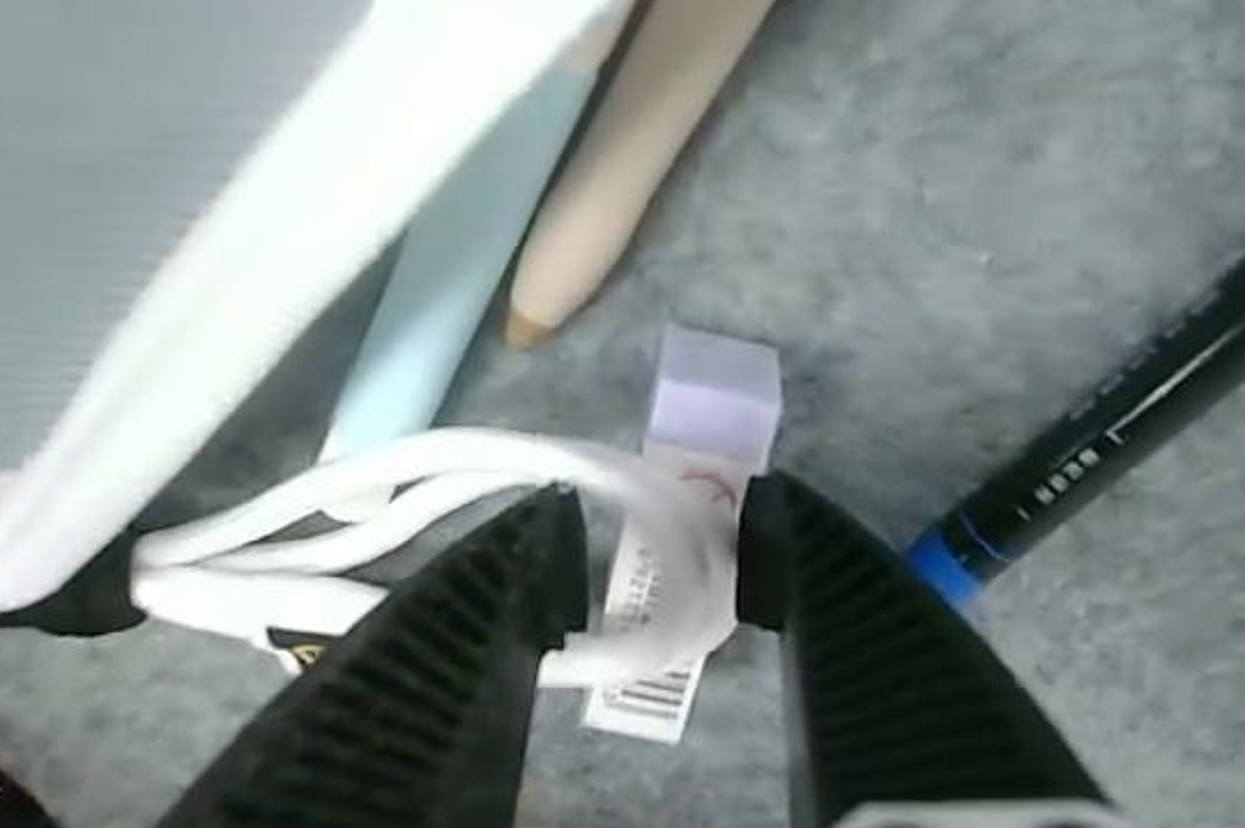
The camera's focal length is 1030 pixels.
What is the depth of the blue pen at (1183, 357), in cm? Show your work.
Actual size ≈ 1.0 cm
Edges: (1163, 334), (1219, 398)
Size in pixels = √((1219 - 1163)² + (398 - 334)²) = 85 px
Depth = focal length · actual size / size in pixels = 1030 · 1.0 / 85 = 12.1 cm
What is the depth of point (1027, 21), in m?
0.114
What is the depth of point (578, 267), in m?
0.124
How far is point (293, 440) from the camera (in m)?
0.147
